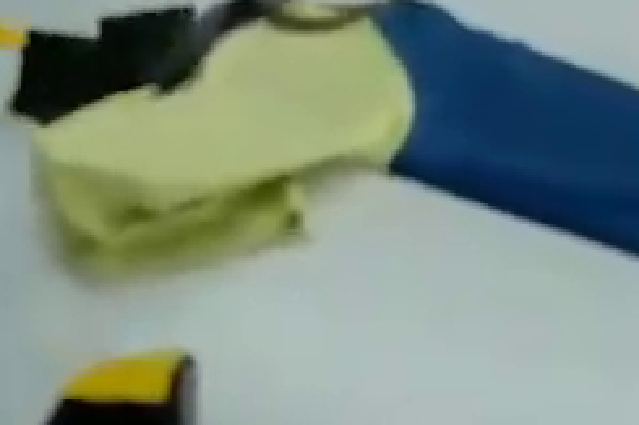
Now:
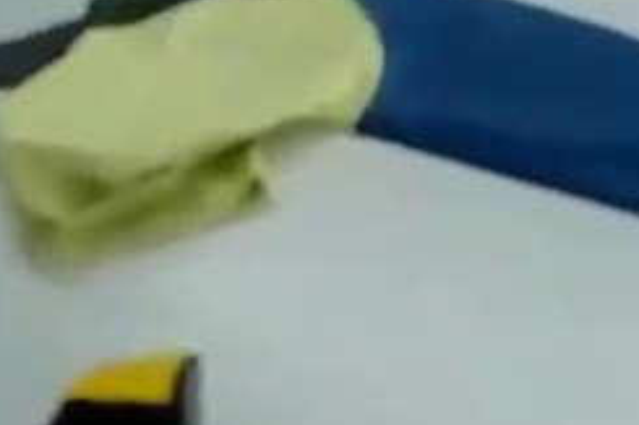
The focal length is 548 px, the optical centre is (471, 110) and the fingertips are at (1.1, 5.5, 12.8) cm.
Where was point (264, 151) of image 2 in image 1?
[302, 186]
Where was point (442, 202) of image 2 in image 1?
[469, 241]
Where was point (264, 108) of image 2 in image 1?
[302, 147]
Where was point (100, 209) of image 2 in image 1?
[140, 230]
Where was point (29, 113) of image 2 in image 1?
[75, 136]
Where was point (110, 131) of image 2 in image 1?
[155, 159]
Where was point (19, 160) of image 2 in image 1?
[64, 180]
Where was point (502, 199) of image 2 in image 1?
[525, 241]
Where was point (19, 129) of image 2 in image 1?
[65, 150]
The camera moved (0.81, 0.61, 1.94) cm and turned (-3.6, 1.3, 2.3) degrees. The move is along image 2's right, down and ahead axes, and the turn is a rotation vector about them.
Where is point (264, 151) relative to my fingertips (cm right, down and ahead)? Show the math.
In image 1: (302, 186)
Lens distortion: too large to triangulate
Estimated depth ≈ 27.0 cm
Right of the camera ≈ -10.8 cm
Down from the camera ≈ 2.1 cm
Offset = (right, down, depth) - fingertips = (-10.8, 2.1, 27.0) - (1.1, 5.5, 12.8) = (-11.9, -3.4, 14.2) cm
Between the fingers? no
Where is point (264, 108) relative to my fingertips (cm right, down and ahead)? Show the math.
In image 1: (302, 147)
Lens distortion: too large to triangulate
Estimated depth ≈ 27.2 cm
Right of the camera ≈ -10.8 cm
Down from the camera ≈ -0.1 cm
Offset = (right, down, depth) - fingertips = (-10.8, -0.1, 27.2) - (1.1, 5.5, 12.8) = (-11.9, -5.6, 14.4) cm
Between the fingers? no
